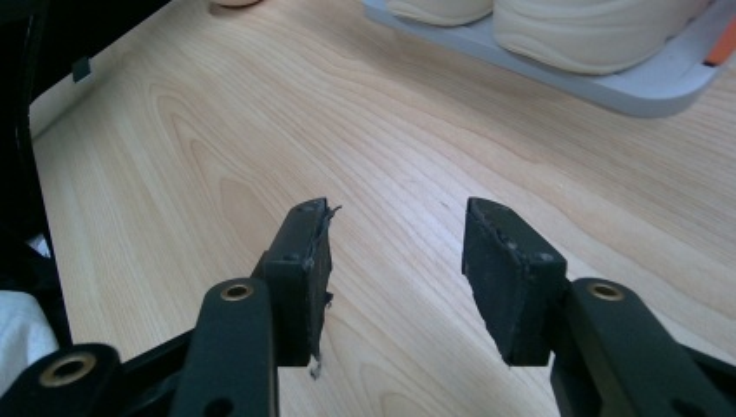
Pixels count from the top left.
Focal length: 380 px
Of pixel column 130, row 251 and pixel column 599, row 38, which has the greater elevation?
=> Pixel column 599, row 38.
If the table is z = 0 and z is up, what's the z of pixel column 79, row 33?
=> 0.6 inches.
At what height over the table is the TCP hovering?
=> 2.8 inches.
